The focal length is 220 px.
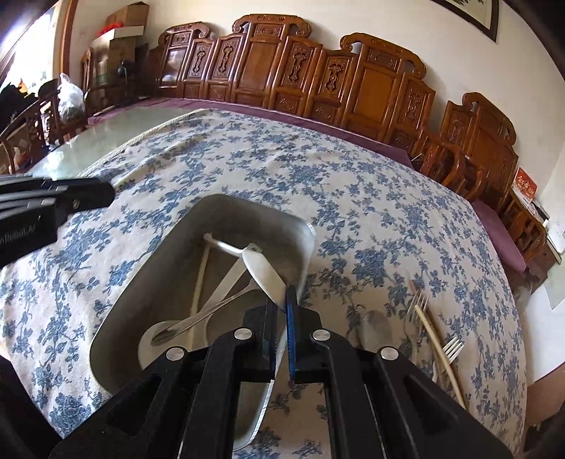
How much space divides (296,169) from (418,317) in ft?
1.05

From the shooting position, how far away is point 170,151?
365mm

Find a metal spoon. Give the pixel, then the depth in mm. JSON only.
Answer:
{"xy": [375, 327], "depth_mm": 197}

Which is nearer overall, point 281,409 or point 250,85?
point 281,409

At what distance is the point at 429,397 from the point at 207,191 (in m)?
0.33

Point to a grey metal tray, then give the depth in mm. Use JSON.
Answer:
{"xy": [226, 226], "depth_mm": 244}

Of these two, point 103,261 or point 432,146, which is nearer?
point 103,261

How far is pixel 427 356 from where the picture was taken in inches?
7.00

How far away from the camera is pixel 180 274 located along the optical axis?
0.666 feet

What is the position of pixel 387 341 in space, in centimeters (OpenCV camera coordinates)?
(11.0, 10.6, 18.8)

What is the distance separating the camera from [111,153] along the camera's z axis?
13.91 inches

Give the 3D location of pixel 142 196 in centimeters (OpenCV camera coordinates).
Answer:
(-20.8, -6.3, 27.5)

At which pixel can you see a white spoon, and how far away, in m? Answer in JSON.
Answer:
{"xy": [261, 272], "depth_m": 0.136}

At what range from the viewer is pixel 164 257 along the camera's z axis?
17.1 centimetres

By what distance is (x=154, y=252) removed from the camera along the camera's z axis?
0.15m

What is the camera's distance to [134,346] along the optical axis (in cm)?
13.3

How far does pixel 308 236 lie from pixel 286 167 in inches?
9.04

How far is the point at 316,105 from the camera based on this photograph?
1065 mm

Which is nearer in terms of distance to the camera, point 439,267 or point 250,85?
point 439,267

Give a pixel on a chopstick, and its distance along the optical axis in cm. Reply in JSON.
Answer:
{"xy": [199, 279], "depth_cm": 20.3}

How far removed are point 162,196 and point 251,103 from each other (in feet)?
3.80
